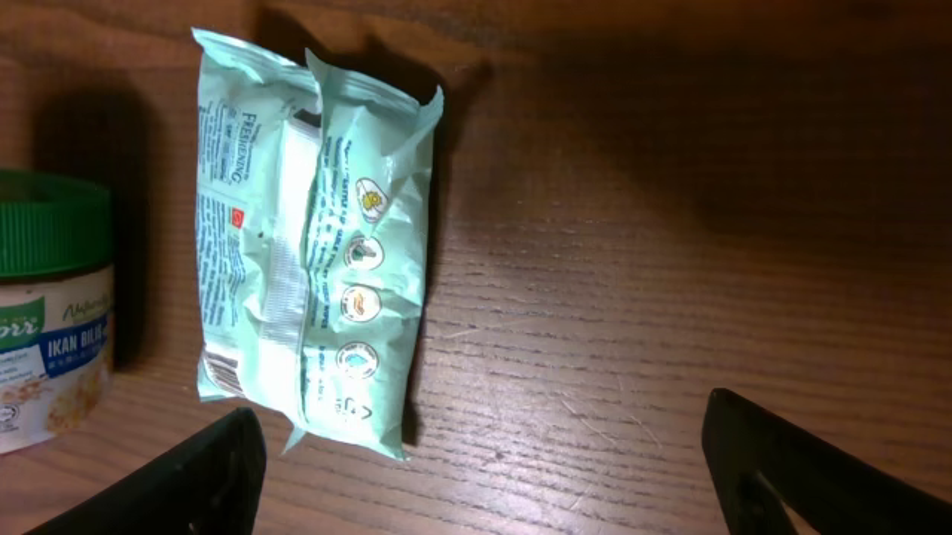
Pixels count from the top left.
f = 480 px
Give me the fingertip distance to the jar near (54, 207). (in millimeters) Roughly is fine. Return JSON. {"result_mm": 148}
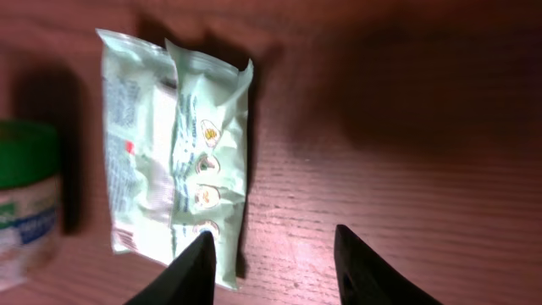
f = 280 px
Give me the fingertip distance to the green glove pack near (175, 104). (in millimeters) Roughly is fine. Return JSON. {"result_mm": 73}
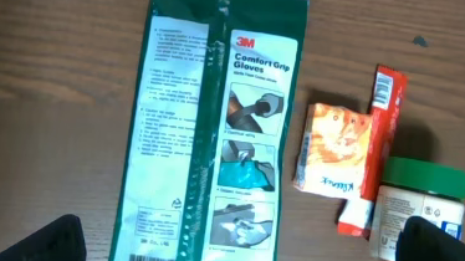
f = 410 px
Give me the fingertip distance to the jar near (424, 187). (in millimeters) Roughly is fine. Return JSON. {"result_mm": 260}
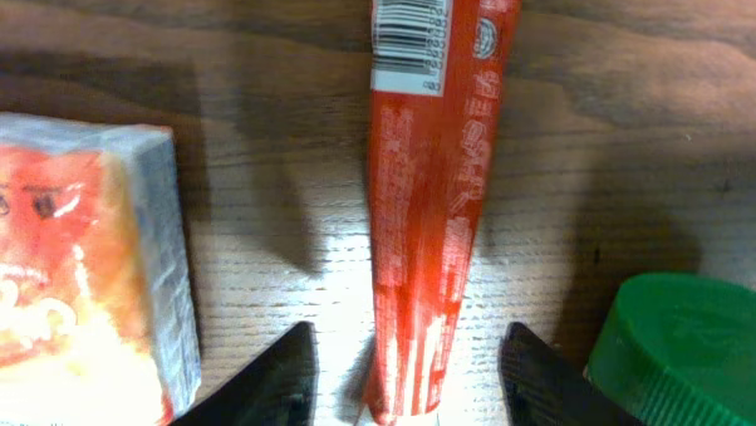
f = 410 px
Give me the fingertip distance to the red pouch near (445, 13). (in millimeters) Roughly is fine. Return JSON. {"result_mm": 72}
